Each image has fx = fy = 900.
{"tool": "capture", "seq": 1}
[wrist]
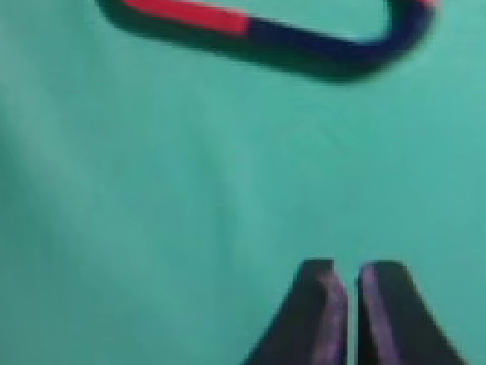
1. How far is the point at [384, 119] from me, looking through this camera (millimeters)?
418mm or so.
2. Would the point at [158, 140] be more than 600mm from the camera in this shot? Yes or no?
no
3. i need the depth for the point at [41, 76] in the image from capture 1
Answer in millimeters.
The point at [41, 76] in the image from capture 1 sits about 483mm away.
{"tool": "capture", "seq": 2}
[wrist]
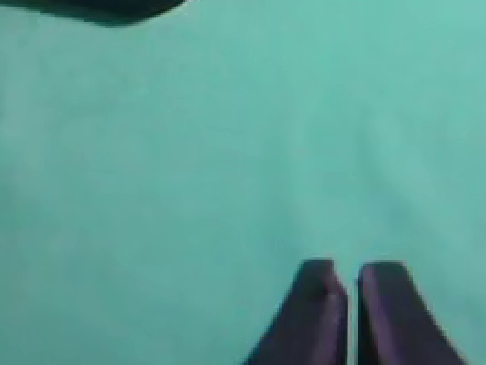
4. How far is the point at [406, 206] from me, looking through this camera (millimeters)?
The point at [406, 206] sits about 449mm away.
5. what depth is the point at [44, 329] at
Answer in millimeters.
Roughly 444mm.
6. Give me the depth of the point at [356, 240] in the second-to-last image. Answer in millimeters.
Approximately 421mm.
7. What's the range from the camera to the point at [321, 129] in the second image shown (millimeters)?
About 480mm.
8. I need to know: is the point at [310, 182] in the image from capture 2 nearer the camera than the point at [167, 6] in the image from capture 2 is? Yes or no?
yes
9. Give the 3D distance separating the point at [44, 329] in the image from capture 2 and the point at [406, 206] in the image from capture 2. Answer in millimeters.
About 179mm, straight-line.
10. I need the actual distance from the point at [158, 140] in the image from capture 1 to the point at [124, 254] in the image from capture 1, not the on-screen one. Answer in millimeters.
Around 57mm, point to point.
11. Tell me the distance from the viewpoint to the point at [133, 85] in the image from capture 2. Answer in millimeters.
Approximately 512mm.
